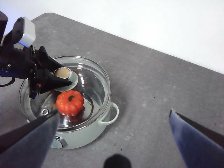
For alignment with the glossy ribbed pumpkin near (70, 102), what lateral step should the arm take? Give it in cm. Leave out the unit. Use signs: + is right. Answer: -12.8
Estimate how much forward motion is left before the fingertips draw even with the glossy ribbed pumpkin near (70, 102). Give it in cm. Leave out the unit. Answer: 29.0
